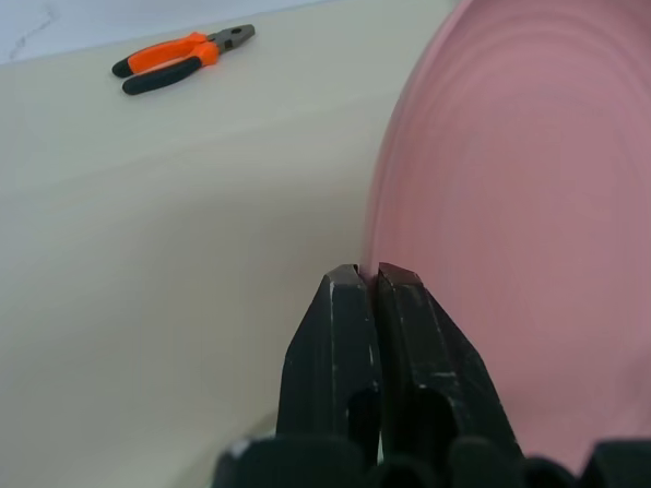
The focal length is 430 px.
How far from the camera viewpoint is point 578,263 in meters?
0.16

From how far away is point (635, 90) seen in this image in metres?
0.16

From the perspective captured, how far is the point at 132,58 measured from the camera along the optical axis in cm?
43.4

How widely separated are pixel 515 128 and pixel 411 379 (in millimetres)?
103

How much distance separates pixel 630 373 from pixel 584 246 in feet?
0.22

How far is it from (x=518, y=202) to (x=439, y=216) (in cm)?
3.4

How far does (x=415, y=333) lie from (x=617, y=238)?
0.456 ft

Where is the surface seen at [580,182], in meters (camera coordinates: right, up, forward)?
(0.092, 0.022, 0.153)

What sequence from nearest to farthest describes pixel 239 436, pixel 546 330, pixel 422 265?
pixel 422 265, pixel 546 330, pixel 239 436

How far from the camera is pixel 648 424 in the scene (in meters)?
0.17

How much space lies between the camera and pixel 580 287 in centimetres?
15.9

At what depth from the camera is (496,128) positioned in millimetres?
131

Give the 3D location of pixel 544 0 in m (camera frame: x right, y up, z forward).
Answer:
(0.067, 0.075, 0.129)

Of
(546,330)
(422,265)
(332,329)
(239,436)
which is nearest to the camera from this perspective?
(332,329)

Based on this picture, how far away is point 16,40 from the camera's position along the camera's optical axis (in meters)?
0.43

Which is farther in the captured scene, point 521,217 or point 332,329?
point 521,217

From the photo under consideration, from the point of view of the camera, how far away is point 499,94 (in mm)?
131

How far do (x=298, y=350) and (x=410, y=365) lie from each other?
0.058ft

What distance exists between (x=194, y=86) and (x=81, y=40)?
14.9 centimetres

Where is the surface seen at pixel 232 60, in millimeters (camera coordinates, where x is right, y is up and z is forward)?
(-97, 191, 444)

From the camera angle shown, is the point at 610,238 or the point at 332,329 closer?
the point at 332,329

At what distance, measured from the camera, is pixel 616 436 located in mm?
167

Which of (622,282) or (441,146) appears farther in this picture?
(622,282)
